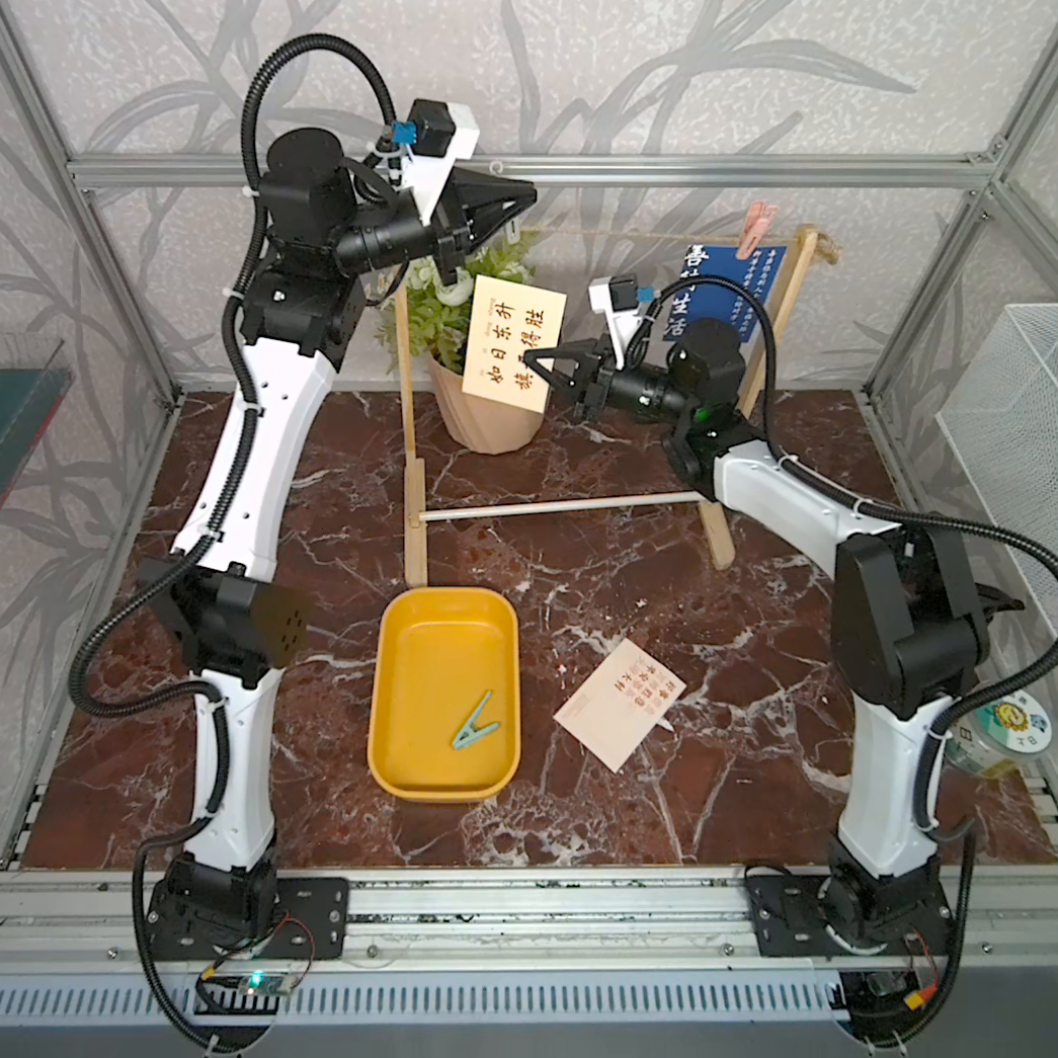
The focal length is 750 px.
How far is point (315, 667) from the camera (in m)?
0.924
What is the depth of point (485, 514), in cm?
107.4
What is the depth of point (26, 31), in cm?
84.4
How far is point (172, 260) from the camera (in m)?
1.081
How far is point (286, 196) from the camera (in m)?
0.538
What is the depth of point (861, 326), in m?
1.182
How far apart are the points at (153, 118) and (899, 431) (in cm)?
119.3
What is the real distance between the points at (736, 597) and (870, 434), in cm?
39.8
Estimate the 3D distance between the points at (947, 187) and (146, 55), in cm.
103.1
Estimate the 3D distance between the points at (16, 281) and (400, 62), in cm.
52.9
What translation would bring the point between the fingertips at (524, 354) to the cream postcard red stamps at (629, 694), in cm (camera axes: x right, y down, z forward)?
12.9, 39.9, 7.7
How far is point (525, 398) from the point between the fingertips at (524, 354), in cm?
5.0
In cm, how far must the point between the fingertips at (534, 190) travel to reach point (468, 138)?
11.1
